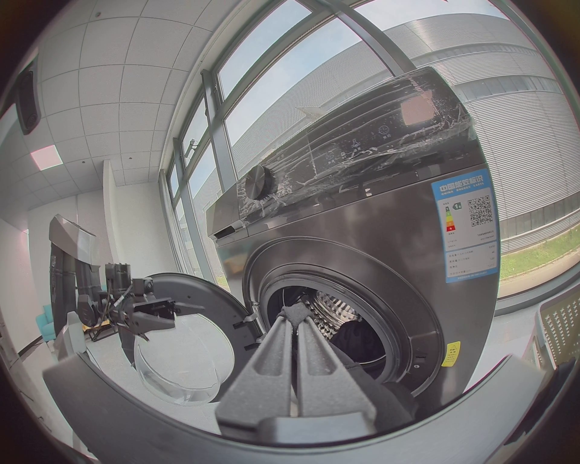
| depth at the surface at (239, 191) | 317 millimeters |
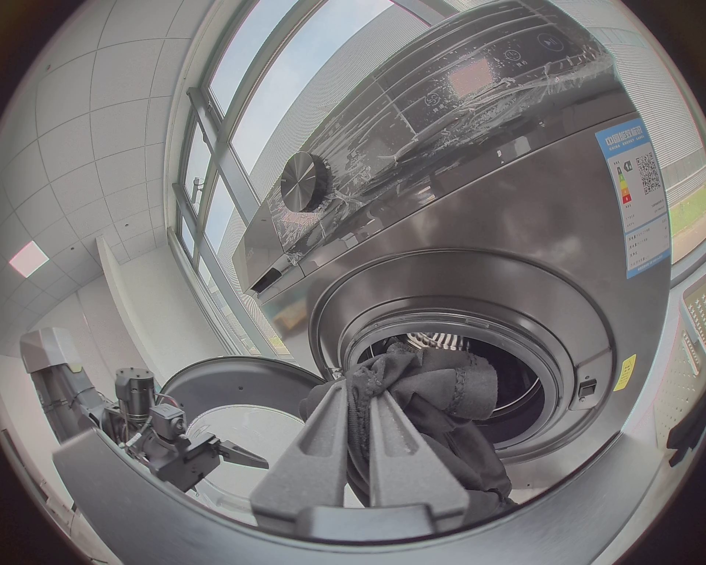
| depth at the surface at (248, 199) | 1199 millimeters |
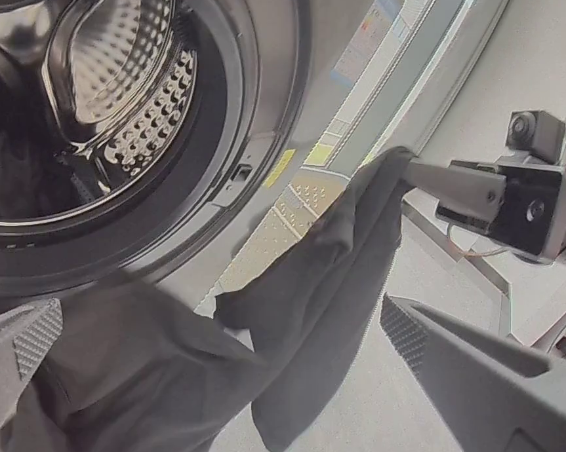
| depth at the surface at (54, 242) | 323 millimeters |
